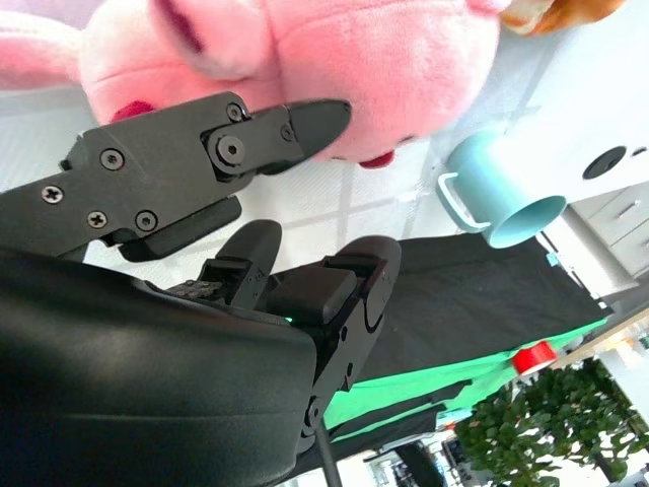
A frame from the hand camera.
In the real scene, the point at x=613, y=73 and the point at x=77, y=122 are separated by 0.45 m, point to point.
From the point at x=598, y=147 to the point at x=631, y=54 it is 0.13 m.
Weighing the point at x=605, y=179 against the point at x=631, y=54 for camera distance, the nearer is the point at x=631, y=54.
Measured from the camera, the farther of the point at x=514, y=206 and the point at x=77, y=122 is the point at x=514, y=206.
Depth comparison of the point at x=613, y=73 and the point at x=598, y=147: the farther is the point at x=598, y=147.
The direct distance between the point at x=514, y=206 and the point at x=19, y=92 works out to 0.35 m.
